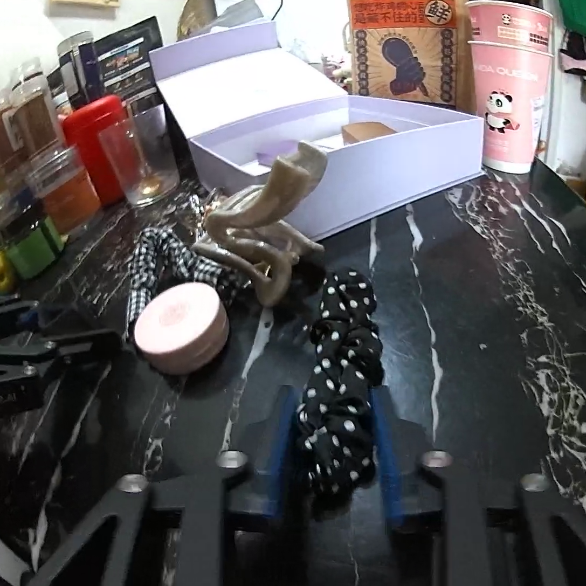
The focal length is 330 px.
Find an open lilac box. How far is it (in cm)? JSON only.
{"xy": [394, 177], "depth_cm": 22.7}
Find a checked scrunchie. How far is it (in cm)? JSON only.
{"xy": [163, 263], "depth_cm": 20.3}
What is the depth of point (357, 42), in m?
0.328
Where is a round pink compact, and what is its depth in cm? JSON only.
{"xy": [181, 331], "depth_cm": 14.4}
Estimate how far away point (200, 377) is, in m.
0.150
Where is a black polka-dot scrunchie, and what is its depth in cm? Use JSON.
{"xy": [343, 371], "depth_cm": 12.3}
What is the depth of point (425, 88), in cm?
32.8
